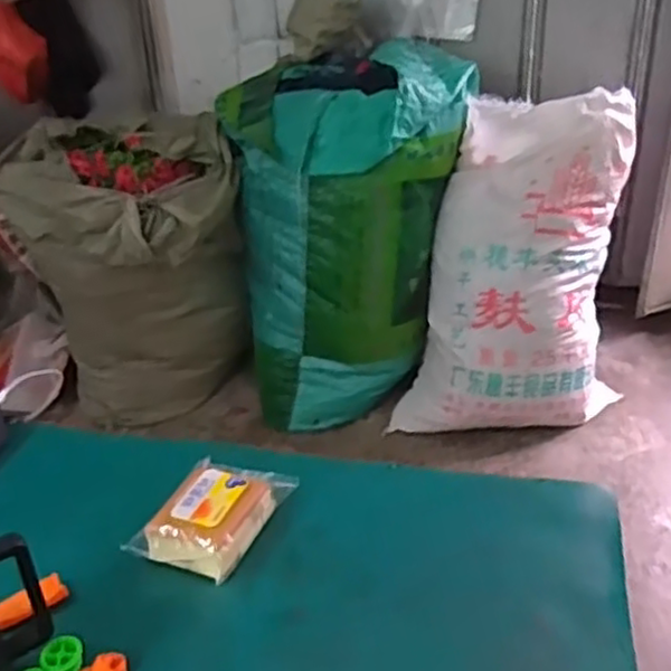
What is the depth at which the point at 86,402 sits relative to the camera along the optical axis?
198.8cm

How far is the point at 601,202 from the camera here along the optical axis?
1634 mm

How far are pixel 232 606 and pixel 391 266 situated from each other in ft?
4.06

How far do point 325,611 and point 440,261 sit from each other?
1.27 m

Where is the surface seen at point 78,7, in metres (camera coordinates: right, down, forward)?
(-0.723, -0.925, 2.166)

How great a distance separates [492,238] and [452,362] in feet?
0.98

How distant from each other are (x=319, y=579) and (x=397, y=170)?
3.838 feet

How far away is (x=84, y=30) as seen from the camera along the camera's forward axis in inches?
86.45

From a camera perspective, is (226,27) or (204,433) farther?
(226,27)

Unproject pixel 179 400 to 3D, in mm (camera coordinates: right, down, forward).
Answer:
(-392, 164, 1945)

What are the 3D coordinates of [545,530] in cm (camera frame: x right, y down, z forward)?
(17.0, 15.8, 62.9)

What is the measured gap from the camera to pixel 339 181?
1.64 metres

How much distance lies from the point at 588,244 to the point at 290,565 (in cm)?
127.5

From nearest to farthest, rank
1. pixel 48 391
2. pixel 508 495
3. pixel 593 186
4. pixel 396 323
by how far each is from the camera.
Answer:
pixel 508 495 → pixel 593 186 → pixel 396 323 → pixel 48 391

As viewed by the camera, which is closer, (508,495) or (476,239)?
(508,495)

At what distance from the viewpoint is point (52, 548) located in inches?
24.63

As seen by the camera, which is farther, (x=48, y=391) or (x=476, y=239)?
(x=48, y=391)

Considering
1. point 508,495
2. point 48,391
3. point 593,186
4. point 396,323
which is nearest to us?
point 508,495

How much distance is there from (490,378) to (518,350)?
8.6cm

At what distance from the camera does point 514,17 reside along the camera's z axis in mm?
1957

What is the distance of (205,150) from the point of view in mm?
1810

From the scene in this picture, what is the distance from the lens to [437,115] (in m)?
1.61

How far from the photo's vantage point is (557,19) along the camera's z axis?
1947mm
